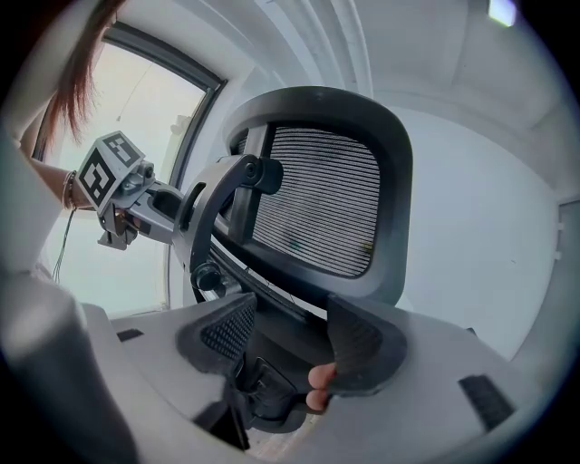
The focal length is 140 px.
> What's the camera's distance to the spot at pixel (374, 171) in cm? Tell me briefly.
Around 10.0 centimetres.
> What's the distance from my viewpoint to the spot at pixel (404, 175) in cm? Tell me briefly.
Around 9.2 centimetres.
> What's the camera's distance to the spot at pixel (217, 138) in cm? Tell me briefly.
Looks like 49.5 centimetres.
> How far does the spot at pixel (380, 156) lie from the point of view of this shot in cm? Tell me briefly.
9.5 centimetres or so.
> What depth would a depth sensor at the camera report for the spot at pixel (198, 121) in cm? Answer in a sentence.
Its depth is about 57.3 centimetres.
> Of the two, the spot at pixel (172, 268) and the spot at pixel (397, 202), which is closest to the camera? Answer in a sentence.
Pretty sure it's the spot at pixel (397, 202).
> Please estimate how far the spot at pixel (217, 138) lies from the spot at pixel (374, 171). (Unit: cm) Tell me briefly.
Close to 66.2 centimetres.
